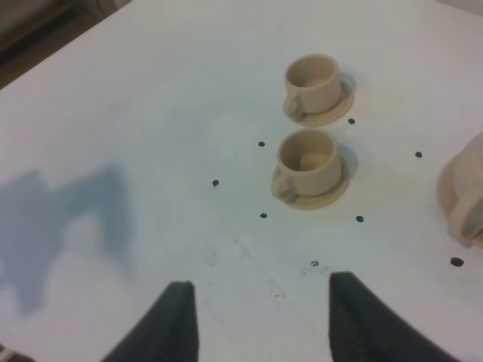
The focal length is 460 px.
<question>Measure the sideways offset of the handle at pixel column 284, row 191 from the jaws. Measure in centimetres. Roughly is fine. Tell me briefly.</question>
<answer>Best guess: 4 cm right.</answer>
<question>If the end effector travels 16 cm straight along where it's pointed, does it stop short of the handle at pixel column 284, row 191?</question>
<answer>yep</answer>
